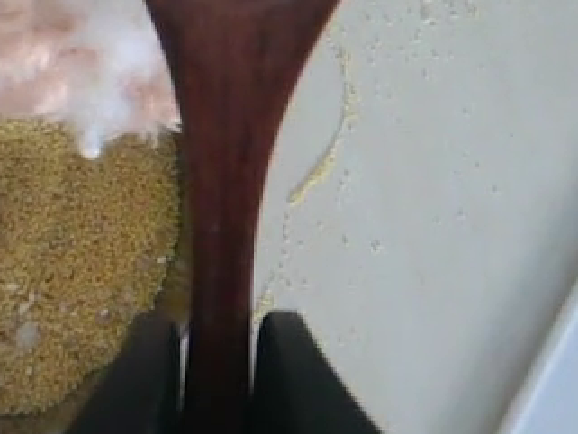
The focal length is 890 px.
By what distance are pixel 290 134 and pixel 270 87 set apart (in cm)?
24.7

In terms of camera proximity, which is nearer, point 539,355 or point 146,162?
point 146,162

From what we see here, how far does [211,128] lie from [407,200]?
0.282m

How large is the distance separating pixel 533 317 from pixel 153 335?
0.334 meters

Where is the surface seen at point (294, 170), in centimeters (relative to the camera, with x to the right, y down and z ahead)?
(0.2, -1.9, 35.2)

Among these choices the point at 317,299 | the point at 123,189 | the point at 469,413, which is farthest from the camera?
the point at 469,413

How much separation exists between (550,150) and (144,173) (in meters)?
0.210

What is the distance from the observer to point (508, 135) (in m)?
0.398

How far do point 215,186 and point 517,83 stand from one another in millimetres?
316

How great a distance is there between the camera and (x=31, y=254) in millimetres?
270

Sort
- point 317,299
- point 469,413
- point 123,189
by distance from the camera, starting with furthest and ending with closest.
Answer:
point 469,413, point 317,299, point 123,189

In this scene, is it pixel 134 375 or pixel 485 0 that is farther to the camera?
pixel 485 0

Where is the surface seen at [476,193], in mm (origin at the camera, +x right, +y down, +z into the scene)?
(81, -11, 395)

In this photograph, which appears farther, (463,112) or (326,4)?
(463,112)

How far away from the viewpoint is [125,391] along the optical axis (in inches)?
3.80

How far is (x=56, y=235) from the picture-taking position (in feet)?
0.901

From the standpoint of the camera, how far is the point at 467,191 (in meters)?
0.393

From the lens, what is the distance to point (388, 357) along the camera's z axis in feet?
1.272

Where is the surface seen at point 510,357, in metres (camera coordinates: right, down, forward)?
(0.099, 0.063, 0.419)

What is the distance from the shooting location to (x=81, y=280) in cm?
27.5

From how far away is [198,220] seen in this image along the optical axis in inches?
4.10

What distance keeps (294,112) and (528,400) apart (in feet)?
0.576

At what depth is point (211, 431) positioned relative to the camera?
0.104 metres
